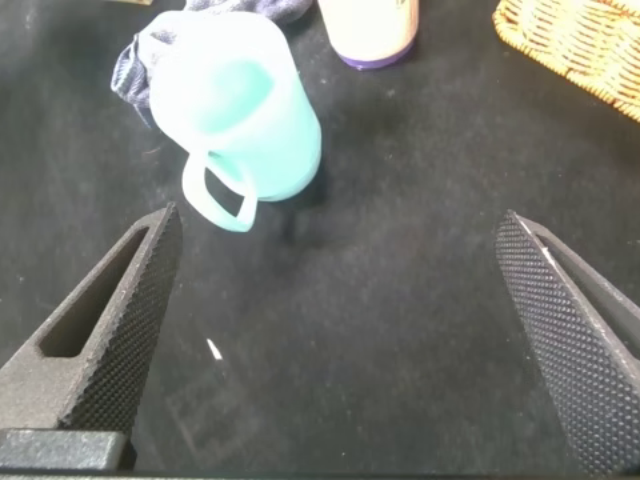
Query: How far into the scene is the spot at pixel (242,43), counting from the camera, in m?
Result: 0.233
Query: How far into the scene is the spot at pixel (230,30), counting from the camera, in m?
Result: 0.230
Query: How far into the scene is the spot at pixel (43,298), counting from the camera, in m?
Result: 0.323
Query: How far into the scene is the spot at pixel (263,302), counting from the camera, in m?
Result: 0.275
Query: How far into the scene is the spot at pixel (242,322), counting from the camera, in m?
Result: 0.275
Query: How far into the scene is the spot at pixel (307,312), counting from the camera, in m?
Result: 0.265
